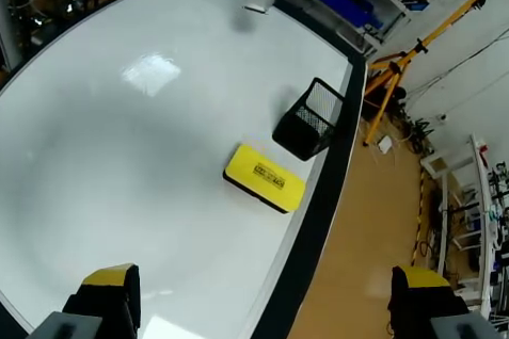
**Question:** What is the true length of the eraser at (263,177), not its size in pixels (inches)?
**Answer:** approximately 4.4in

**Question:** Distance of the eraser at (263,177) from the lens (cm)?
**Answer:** approximately 29.5cm

